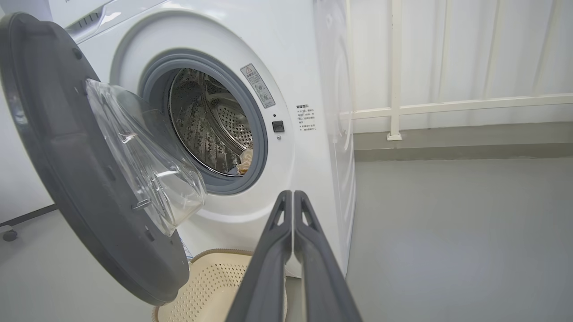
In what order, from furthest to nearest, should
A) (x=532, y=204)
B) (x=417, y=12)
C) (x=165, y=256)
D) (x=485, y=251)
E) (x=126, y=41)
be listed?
1. (x=417, y=12)
2. (x=532, y=204)
3. (x=485, y=251)
4. (x=126, y=41)
5. (x=165, y=256)

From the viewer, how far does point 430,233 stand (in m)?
0.659

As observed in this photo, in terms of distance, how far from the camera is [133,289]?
226 millimetres

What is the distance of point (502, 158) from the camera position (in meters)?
0.924

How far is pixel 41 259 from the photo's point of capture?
0.938 m

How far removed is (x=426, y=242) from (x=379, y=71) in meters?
0.780

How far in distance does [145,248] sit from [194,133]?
0.512 m

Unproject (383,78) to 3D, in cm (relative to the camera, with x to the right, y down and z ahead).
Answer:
(47.1, -39.7, 104.4)

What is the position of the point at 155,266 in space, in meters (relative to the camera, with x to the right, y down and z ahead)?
(-0.149, 0.121, 0.248)

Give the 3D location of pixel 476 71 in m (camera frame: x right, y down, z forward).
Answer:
(0.838, -0.397, 0.933)

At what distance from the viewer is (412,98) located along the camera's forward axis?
3.498 feet

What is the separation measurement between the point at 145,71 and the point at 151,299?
1.379ft

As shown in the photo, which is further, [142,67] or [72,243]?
[72,243]

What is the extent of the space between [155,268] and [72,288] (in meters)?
0.850

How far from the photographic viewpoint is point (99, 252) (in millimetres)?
205

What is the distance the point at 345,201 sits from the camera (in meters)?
0.574

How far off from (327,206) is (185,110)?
0.498 m

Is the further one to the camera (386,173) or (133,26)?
(386,173)

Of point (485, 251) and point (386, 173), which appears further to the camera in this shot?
point (386, 173)

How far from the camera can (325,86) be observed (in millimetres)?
352

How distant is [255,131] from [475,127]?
1219mm

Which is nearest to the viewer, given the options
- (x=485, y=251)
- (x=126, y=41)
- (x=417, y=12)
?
(x=126, y=41)

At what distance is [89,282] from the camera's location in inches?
29.72
